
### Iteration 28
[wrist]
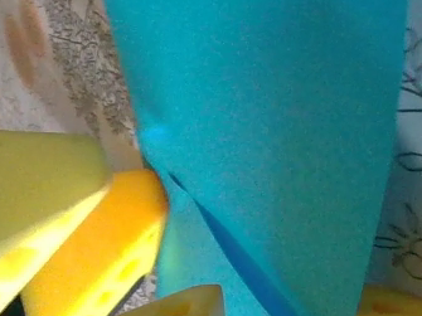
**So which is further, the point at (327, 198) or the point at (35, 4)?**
the point at (35, 4)

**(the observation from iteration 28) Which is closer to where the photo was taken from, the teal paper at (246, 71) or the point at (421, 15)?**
the point at (421, 15)


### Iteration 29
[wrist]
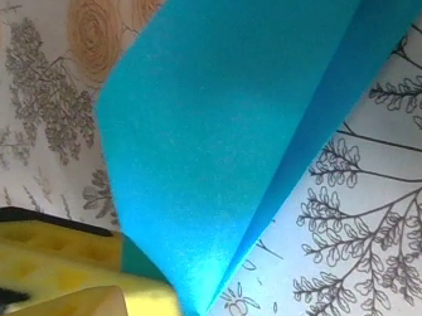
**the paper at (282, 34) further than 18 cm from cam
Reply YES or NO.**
NO

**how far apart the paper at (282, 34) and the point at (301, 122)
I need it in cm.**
2.0 cm

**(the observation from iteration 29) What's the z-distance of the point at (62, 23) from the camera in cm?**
20.5 cm

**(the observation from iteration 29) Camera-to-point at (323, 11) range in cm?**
9.7 cm

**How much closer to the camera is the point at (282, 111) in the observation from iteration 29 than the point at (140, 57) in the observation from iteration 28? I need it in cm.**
2.4 cm

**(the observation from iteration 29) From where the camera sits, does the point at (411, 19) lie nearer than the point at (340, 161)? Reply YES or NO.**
YES

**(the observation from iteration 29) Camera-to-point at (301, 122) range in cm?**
10.9 cm

